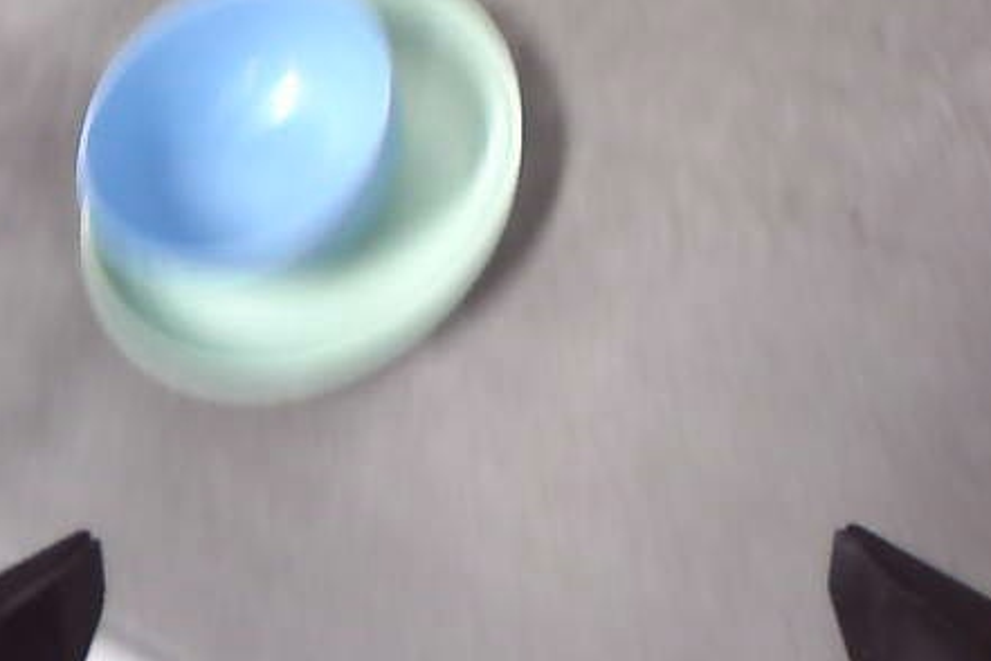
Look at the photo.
**is the blue bowl located at column 237, row 120 down or up from the green plate located at column 286, row 333 in the frame**
Up.

**Which sideways direction is away from the blue bowl located at column 237, row 120 for the gripper, left or right?**
Right.

**is the robot's hand on the left or right of the green plate located at column 286, row 333 in this shot?**
Right.

